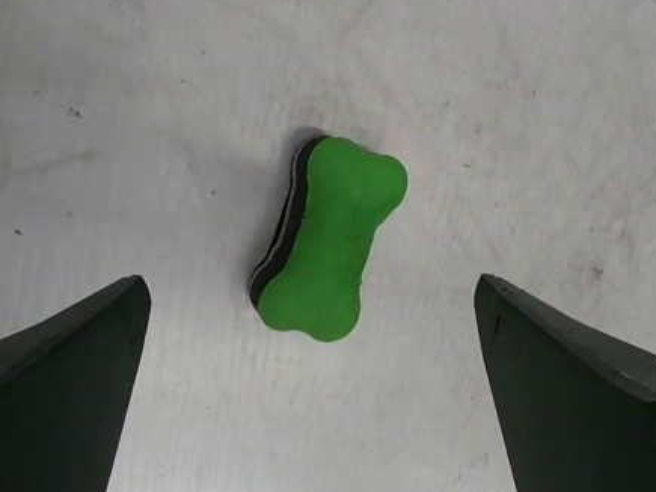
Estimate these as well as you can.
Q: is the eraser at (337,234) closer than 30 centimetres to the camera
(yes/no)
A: yes
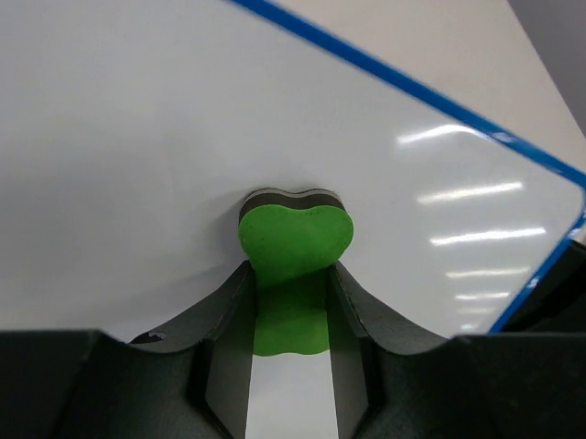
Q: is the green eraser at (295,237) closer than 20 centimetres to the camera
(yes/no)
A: yes
